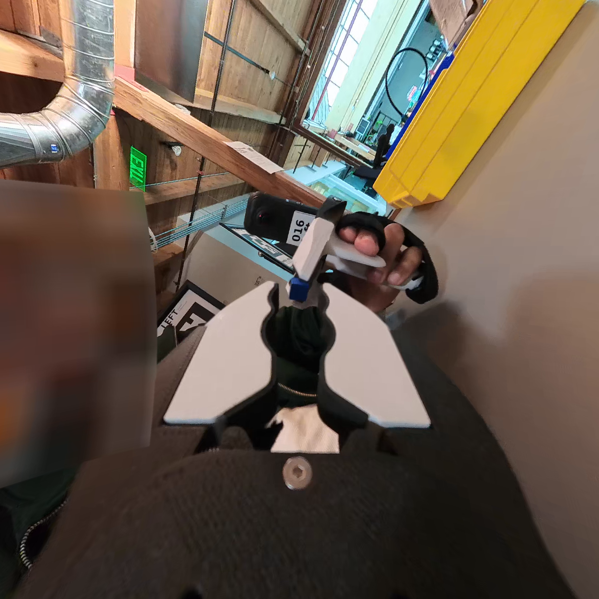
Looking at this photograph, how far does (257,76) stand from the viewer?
14.239 feet

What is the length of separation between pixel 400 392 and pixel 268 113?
5960 mm

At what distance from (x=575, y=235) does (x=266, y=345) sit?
0.19 meters

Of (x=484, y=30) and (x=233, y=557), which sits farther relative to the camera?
(x=484, y=30)

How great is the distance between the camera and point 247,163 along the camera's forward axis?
1.90 metres

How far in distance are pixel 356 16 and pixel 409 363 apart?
7458 mm

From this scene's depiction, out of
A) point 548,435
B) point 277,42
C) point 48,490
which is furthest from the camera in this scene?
point 277,42

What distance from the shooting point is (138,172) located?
2554 millimetres

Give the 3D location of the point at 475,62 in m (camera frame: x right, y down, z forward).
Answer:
(0.235, -0.316, 0.335)

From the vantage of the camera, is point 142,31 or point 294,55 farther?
point 294,55

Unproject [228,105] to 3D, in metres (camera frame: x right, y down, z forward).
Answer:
(-1.033, -2.829, 3.672)

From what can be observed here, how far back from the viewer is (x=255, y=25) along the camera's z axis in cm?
364.9

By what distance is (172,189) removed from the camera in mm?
3756

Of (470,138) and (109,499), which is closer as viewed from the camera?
(109,499)

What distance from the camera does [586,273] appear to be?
12.8cm

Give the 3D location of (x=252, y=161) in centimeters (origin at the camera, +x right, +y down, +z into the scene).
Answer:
(-34.8, -102.0, 186.1)

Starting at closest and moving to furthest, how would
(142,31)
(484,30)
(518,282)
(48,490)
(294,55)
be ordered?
(518,282) < (48,490) < (484,30) < (142,31) < (294,55)

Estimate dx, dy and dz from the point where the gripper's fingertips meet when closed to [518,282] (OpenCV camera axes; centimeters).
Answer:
(14.4, -0.4, 2.0)

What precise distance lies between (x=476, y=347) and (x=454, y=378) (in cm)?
2.5

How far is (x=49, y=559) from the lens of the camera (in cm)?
4.2

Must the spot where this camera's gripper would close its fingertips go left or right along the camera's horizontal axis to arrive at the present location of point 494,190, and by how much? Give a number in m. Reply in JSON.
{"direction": "right", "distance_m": 0.205}

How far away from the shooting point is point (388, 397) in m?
0.07

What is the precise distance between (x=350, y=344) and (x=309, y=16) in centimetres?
693.7

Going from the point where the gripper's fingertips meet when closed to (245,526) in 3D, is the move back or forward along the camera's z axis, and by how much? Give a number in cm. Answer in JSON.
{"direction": "back", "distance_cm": 10.2}

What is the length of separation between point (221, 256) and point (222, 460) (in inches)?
193.82

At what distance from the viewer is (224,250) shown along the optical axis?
4605 mm

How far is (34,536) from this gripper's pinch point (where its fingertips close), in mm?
320
